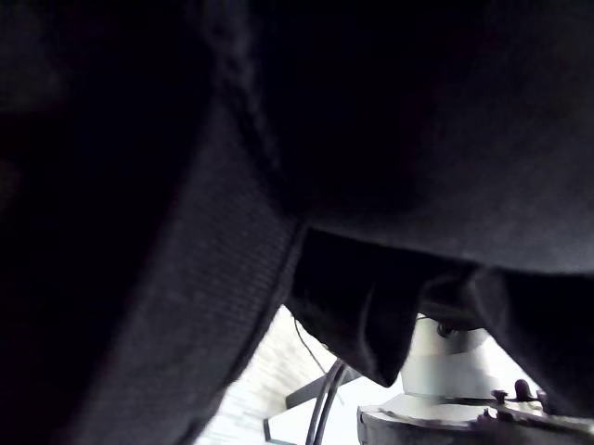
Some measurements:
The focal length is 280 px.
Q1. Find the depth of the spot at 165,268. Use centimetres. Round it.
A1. approx. 6 cm

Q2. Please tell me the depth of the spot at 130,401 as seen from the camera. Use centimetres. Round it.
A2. approx. 6 cm

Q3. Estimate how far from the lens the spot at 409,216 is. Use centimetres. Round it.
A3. approx. 7 cm

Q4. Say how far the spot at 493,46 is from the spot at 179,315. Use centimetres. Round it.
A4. approx. 8 cm

